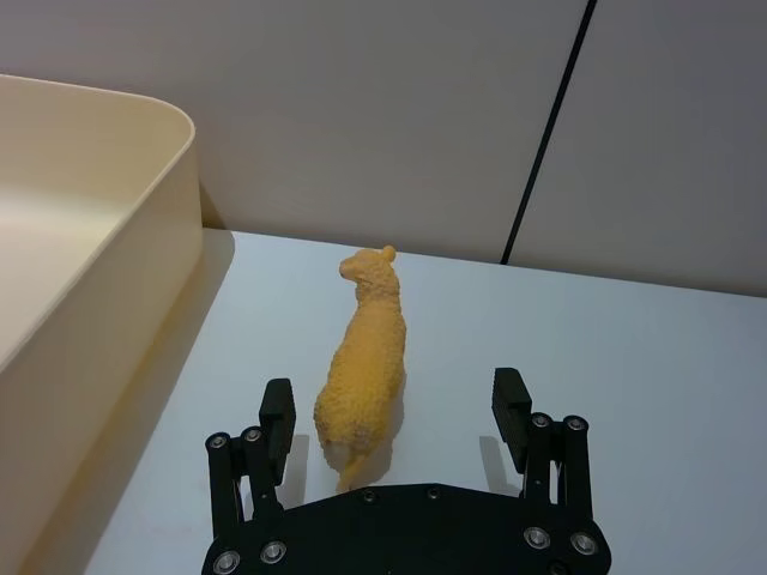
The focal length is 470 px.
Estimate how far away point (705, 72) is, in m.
0.222
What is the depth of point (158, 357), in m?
0.225
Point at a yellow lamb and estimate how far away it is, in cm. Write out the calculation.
Position in the image: (367, 361)
Edges: (329, 365), (404, 374)
Span in the image = sqrt((404 - 329)**2 + (374 - 365)**2) = 76 px
True span ~ 2.8 cm
Distance = focal length * true span / span in the image = 470 * 2.8 / 76 = 17.3 cm
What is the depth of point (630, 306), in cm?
29.2
